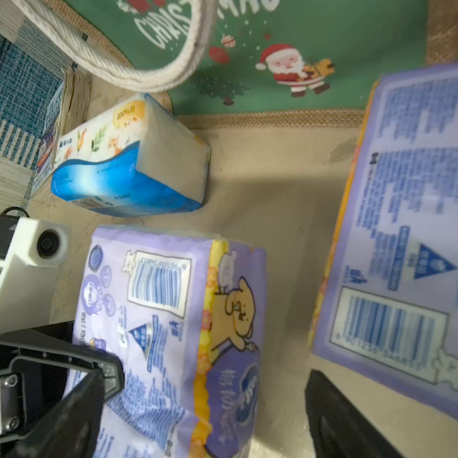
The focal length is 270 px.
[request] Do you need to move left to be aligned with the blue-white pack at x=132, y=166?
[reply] Yes.
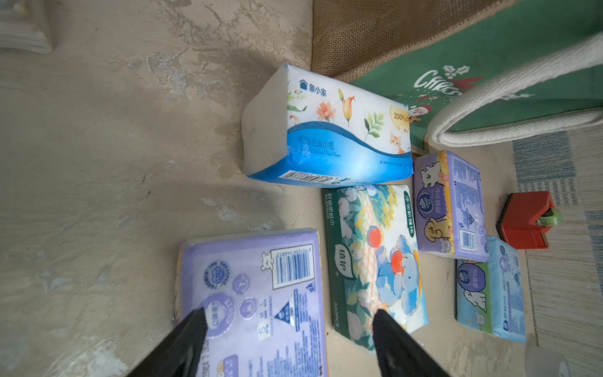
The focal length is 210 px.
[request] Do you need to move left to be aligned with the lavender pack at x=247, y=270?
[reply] Yes.
